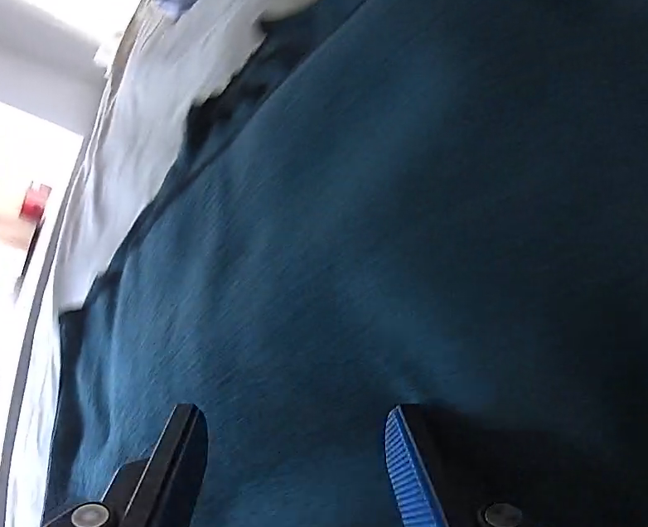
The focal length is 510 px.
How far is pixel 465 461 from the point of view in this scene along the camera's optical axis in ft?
0.334

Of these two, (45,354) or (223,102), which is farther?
(45,354)

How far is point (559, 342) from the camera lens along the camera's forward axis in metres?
0.094

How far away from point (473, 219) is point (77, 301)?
0.457 metres

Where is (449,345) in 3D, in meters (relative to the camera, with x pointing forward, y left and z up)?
(0.114, -0.029, -0.019)

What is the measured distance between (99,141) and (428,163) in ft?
2.571

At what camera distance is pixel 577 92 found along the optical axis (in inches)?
4.17

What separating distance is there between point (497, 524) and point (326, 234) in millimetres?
105

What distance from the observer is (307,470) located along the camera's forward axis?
13.5 centimetres

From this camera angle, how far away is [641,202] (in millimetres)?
87

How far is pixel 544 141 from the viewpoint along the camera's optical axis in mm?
110

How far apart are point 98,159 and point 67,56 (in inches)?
66.02

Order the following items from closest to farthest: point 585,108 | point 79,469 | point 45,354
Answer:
point 585,108
point 79,469
point 45,354

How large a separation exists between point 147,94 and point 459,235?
1.778 feet

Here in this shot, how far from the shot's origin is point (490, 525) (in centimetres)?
7.0

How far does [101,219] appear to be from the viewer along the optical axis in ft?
1.683

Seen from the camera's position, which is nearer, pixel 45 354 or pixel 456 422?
pixel 456 422

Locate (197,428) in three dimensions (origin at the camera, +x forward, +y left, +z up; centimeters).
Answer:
(11.1, 2.9, -3.8)

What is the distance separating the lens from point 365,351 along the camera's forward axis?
134mm

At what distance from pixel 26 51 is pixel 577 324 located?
8.104 feet

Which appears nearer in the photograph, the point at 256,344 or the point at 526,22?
the point at 526,22

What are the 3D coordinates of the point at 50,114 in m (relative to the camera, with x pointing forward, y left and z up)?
(1.843, 1.125, 0.631)

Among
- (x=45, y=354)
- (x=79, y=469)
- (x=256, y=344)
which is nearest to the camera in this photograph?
(x=256, y=344)
